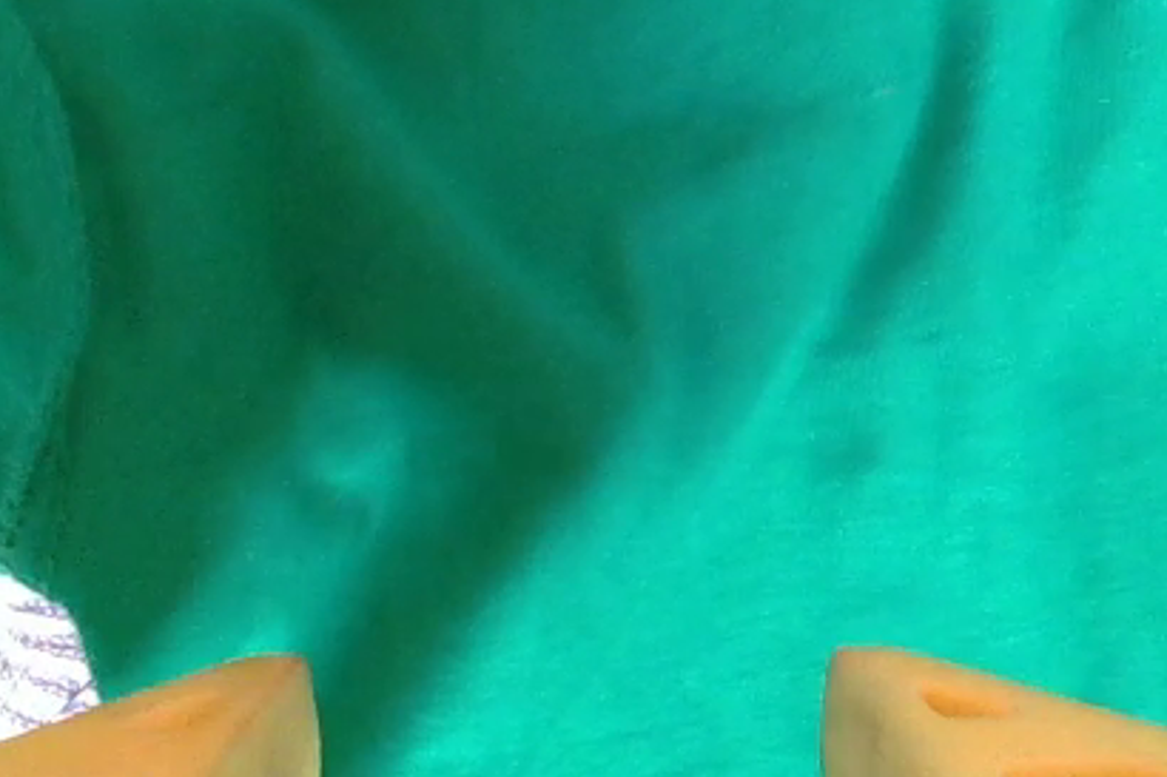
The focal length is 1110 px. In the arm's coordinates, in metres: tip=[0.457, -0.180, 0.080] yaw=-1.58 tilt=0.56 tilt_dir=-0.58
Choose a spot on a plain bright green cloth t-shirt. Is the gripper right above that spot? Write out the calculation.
Plain bright green cloth t-shirt: at (556, 172)
Where the gripper would land: (449, 574)
Gap right in the image ~ 0.016 m
Gap up in the image ~ 0.051 m
Image right, in the arm's axes = (cos(yaw), sin(yaw)) = (cos(-1.58), sin(-1.58)) = (-0.009, -1.000)
Image up, in the arm's axes = (-sin(yaw), cos(yaw)) = (1.000, -0.009)
Move = gap right * image right + gap up * image up = 0.016 * (-0.009, -1.000) + 0.051 * (1.000, -0.009) = (0.051, -0.016) m
Goal = tip + move = (0.457, -0.180) + (0.051, -0.016) = (0.508, -0.196) m
Length of the move = sqrt(0.051**2 + (-0.016)**2) = 0.053 m
Lined up (within 0.02 m)? 0.053 >= 0.02, so no
